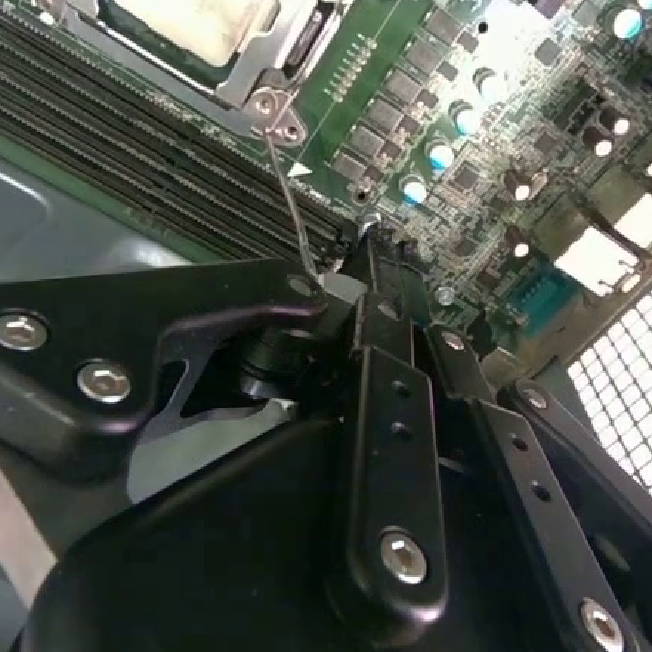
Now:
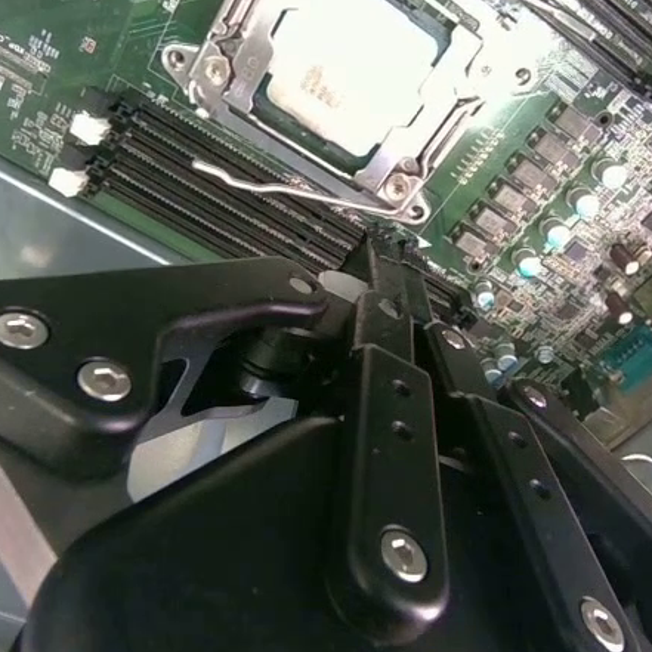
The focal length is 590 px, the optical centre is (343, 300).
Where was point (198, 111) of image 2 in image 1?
[44, 17]
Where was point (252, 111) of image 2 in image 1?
[99, 16]
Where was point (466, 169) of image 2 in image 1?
[340, 84]
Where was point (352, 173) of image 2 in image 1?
[214, 87]
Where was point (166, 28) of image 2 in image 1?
out of view
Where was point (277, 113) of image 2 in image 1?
[126, 18]
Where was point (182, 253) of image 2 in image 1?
[50, 182]
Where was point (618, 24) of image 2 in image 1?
out of view
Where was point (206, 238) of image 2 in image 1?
[73, 165]
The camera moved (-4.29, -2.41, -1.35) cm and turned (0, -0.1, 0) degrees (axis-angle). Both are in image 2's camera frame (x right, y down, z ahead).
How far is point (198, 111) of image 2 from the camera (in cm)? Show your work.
In image 1: (44, 17)
Lens distortion: small
With the camera's turn undone = (44, 17) rotated by (0, 0.1, 0) degrees = (45, 17)
Shift in x = 45 − 198 = -153 px
Pixels from centre = 45 − 343 = -298 px
Depth = (focal length × move right − pixels from centre × move ahead) ÷ shift = (590 × (-4.29) − (-298) × (-1.35)) ÷ (-153) = (-2531.1 − 402.3) ÷ (-153) = -2933.4 ÷ (-153) = 19.2 cm
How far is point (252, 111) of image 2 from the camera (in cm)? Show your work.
In image 1: (99, 16)
Lens distortion: small
With the camera's turn undone = (99, 16) rotated by (0, 0.1, 0) degrees = (100, 16)
Shift in x = 100 − 252 = -152 px
Pixels from centre = 100 − 343 = -243 px
Depth = (focal length × move right − pixels from centre × move ahead) ÷ shift = (590 × (-4.29) − (-243) × (-1.35)) ÷ (-152) = (-2531.1 − 328.05) ÷ (-152) = -2859.15 ÷ (-152) = 18.8 cm
